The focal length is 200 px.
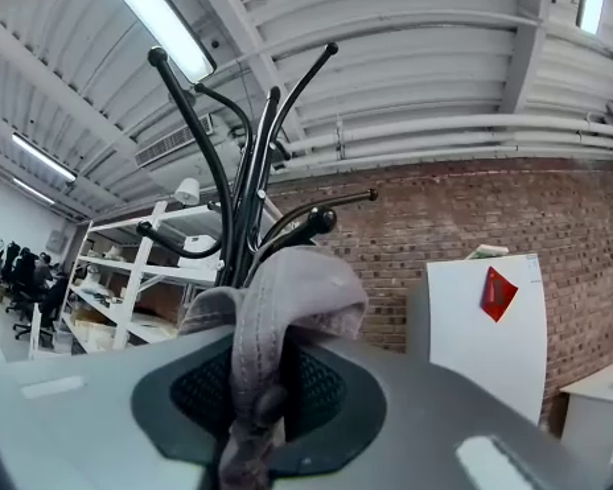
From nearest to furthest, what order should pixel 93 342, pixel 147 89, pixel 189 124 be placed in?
pixel 189 124, pixel 93 342, pixel 147 89

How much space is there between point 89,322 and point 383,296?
251.4 centimetres

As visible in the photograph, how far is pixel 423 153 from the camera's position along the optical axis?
1.394 m

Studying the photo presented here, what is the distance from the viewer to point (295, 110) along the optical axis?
151.1 centimetres

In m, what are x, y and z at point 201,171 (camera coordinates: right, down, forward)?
(-1.090, -0.782, 1.814)

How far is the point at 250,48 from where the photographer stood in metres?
0.855

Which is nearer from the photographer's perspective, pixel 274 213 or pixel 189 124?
pixel 189 124

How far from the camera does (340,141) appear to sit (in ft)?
4.543

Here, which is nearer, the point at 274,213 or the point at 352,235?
the point at 274,213

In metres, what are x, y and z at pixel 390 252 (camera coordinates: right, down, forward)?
(0.592, 0.060, 1.405)

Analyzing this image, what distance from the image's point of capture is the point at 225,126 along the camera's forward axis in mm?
1504

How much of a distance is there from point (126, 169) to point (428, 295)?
12.404ft

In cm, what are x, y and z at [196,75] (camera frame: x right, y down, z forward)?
(-61.5, -101.5, 82.4)

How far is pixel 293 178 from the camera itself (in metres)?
1.903

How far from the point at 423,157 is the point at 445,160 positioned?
206 millimetres

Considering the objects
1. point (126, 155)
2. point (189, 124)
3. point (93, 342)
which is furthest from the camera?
point (126, 155)

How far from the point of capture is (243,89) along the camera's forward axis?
1301mm

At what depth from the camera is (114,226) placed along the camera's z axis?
1.568 meters

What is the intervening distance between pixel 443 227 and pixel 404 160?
0.651m

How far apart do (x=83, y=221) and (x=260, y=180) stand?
690.9 cm

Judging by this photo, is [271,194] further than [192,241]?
Yes

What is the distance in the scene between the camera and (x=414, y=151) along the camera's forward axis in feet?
4.628

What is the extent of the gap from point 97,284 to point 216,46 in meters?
2.924
